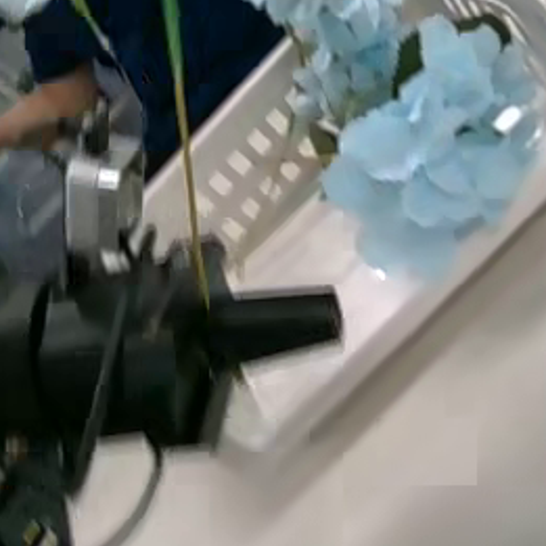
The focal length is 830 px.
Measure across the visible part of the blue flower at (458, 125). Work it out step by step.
Actual size ≈ 16.9 cm
Endpoints: (362, 254), (516, 48)
Size in the image = √((516 - 362)² + (254 - 48)²) = 257 px
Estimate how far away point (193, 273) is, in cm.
39.1
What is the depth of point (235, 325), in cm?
37.4
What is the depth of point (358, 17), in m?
0.612
